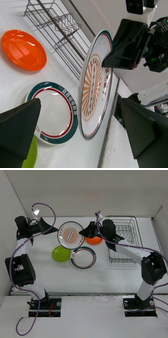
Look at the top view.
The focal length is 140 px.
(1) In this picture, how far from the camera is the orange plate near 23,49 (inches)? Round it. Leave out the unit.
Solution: 18
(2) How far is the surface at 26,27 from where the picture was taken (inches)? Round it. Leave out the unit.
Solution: 20
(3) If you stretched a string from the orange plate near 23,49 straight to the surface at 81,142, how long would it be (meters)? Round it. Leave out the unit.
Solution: 0.37
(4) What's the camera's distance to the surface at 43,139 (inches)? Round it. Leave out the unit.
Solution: 14
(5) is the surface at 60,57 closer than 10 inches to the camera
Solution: no
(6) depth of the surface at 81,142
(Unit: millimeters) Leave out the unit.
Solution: 474
